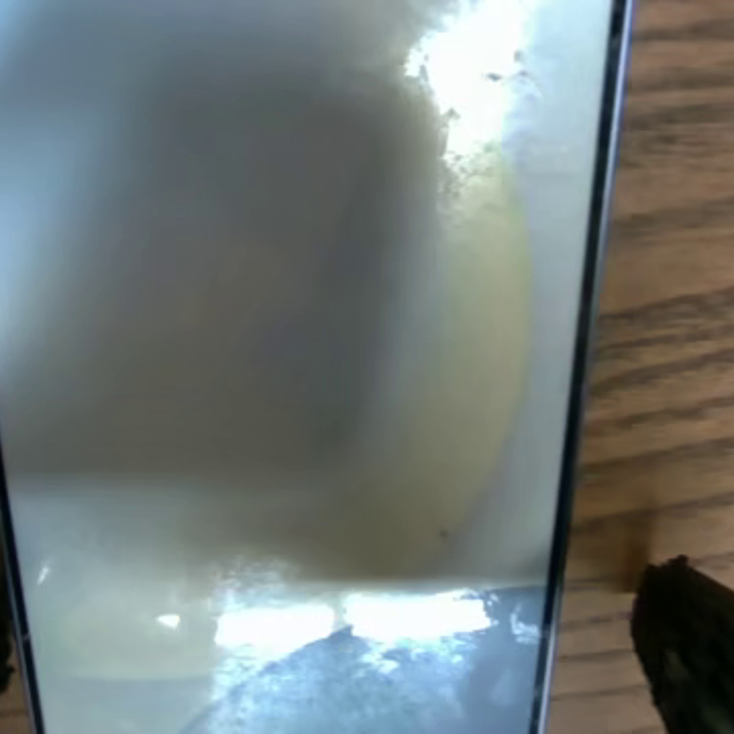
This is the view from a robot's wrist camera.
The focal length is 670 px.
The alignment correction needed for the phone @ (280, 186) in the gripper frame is 2 mm to the left and 56 mm up.
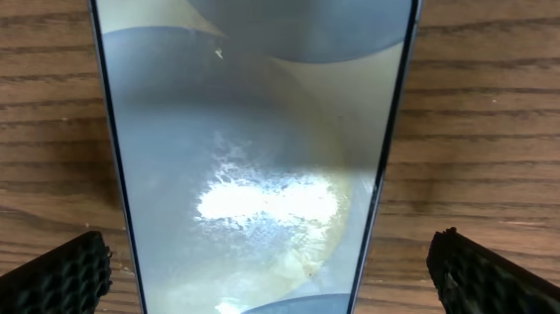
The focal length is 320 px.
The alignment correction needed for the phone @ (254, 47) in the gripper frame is 1 mm to the left and 57 mm up.
